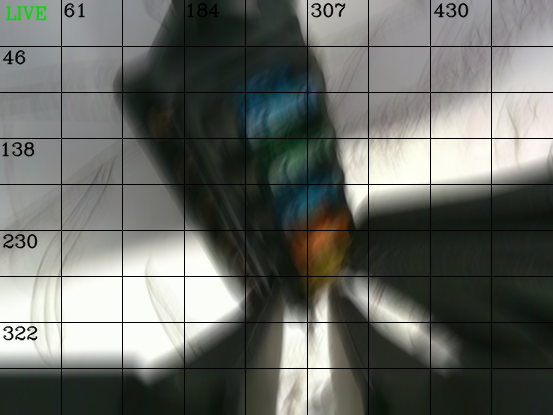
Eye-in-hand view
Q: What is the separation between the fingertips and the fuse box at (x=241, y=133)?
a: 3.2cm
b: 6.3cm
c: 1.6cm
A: b
